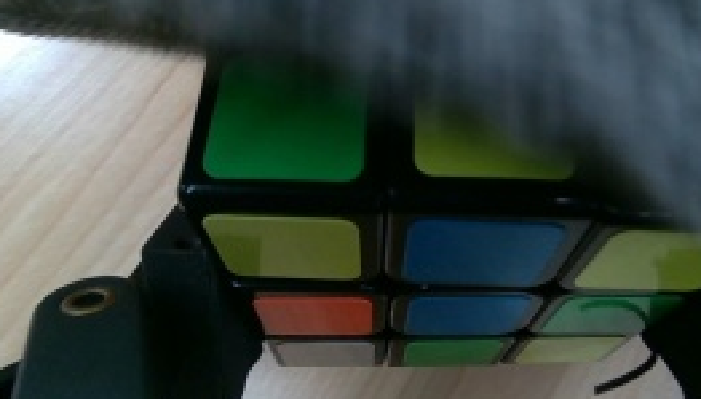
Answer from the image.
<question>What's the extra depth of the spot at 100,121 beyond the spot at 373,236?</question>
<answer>11.0cm</answer>
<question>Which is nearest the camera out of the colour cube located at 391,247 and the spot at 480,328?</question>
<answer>The colour cube located at 391,247</answer>
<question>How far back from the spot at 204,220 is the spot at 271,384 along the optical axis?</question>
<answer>7.5cm</answer>
